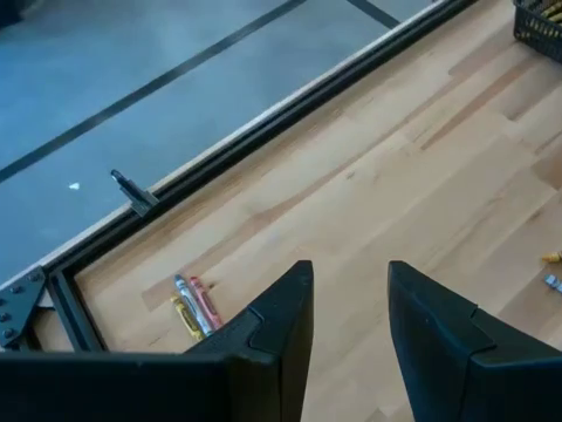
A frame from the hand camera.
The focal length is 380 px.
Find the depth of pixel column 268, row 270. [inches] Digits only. 15.8
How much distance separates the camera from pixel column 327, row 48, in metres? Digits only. 1.805
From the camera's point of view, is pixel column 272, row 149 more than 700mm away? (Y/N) N
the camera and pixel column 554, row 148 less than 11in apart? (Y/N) N
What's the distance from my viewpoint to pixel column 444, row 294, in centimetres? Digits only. 7.8
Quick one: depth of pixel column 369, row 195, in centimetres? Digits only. 42.2
